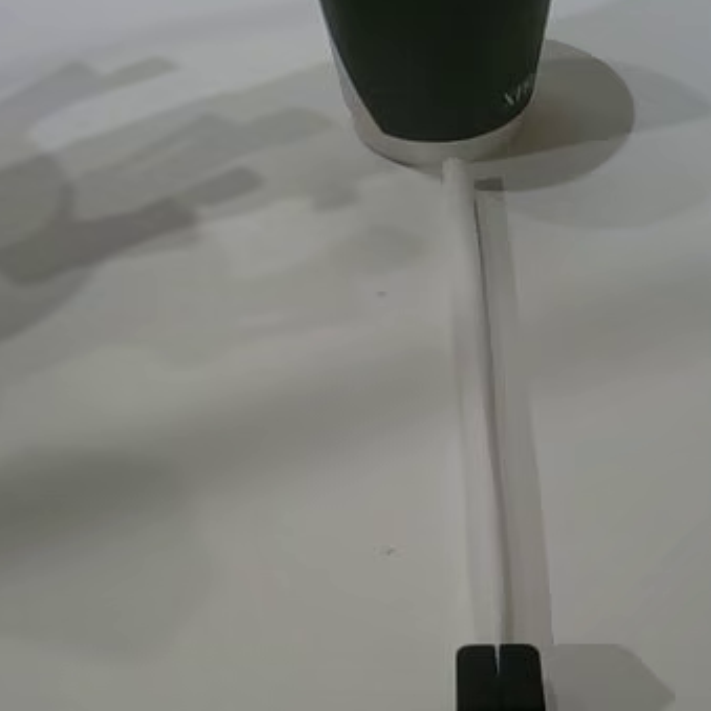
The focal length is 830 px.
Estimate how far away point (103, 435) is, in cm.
22.0
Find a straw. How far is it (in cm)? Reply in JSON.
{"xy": [477, 414], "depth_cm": 22.1}
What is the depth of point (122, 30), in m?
0.329
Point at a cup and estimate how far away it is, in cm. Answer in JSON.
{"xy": [437, 59], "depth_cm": 23.7}
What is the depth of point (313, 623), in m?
0.190
